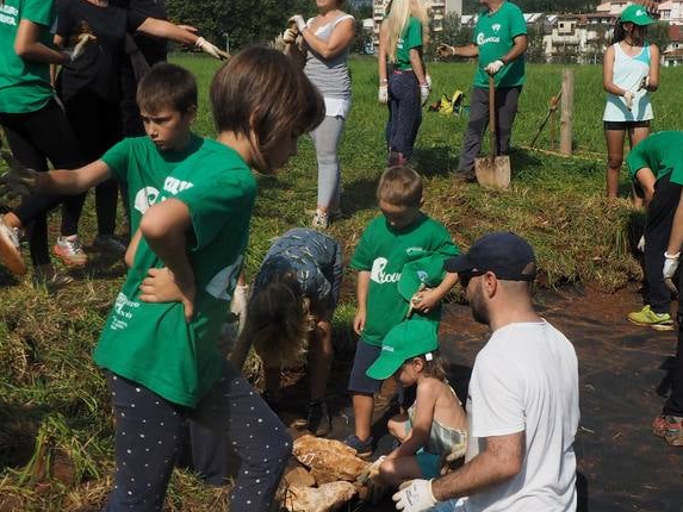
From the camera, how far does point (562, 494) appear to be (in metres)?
3.30

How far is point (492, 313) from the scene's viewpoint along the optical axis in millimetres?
3296

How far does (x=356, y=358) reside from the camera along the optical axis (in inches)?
193

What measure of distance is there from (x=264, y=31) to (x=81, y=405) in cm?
6468

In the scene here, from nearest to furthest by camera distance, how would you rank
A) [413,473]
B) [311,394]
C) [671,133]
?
[413,473], [311,394], [671,133]

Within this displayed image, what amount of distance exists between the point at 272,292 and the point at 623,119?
17.5 feet

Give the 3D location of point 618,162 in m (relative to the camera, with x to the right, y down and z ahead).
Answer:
(2.57, -0.86, 9.04)

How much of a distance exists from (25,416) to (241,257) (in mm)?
1827

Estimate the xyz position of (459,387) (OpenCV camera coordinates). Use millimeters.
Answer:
(709, 799, 5730)

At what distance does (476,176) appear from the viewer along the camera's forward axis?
1002 centimetres

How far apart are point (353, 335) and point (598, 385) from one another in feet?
5.22

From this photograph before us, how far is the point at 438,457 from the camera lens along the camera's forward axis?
4.31 metres

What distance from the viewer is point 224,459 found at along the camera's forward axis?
3577 mm

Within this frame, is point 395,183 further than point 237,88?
Yes

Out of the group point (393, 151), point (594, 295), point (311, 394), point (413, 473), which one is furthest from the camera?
point (393, 151)

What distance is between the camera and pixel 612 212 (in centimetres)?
841

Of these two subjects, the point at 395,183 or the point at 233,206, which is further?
the point at 395,183

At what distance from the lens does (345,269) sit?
24.3 ft

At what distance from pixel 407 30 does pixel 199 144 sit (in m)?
6.63

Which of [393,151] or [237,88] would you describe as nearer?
[237,88]

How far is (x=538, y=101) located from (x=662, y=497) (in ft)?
53.2

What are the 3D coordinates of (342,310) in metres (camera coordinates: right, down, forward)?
(0.00, 0.39, 6.68)

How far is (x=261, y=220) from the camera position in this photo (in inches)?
322
